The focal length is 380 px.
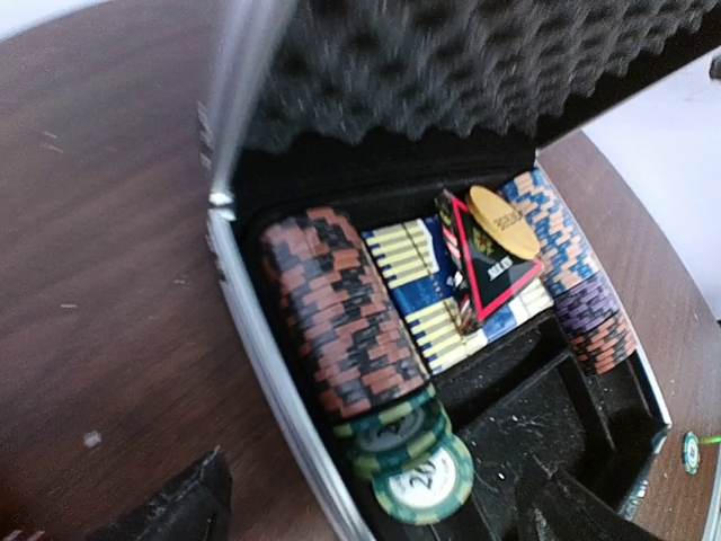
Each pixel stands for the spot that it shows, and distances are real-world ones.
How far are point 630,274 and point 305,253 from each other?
306 mm

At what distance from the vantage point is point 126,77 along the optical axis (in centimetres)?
17.3

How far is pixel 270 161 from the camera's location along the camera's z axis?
0.13m

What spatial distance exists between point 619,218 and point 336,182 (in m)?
0.32

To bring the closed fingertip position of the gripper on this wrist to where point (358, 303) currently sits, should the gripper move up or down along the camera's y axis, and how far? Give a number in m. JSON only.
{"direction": "up", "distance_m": 0.046}

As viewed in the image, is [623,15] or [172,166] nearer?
[623,15]

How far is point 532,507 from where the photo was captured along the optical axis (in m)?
0.08

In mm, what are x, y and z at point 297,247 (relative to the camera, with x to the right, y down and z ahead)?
(-24, -11, 125)

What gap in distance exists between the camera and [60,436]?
99 mm

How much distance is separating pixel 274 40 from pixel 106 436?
0.14 meters

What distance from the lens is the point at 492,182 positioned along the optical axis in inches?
7.52

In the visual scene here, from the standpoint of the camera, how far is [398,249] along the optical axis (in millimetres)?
161

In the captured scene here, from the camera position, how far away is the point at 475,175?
183 millimetres

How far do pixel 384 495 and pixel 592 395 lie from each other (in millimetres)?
133

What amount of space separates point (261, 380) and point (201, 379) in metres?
0.03

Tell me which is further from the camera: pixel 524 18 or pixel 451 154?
pixel 451 154

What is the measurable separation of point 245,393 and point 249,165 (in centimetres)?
8.6

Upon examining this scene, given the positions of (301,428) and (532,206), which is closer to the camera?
(301,428)

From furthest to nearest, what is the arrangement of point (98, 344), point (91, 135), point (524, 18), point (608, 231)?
point (608, 231), point (91, 135), point (98, 344), point (524, 18)

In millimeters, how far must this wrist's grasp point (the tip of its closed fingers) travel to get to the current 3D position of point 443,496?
54

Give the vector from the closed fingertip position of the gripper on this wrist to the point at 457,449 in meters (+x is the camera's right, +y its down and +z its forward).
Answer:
(0.033, 0.012, 0.041)

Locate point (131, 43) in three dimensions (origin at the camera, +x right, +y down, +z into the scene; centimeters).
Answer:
(-16.1, -16.0, 18.5)

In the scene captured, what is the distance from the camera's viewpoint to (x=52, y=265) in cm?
12.2

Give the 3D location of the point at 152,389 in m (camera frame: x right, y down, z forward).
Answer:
(-0.082, 0.041, 0.123)

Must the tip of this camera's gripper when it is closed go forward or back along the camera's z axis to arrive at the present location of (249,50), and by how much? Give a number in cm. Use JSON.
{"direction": "back", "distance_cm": 2.2}

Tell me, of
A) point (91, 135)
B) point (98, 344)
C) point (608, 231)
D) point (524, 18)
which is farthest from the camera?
point (608, 231)

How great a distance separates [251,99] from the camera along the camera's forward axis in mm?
88
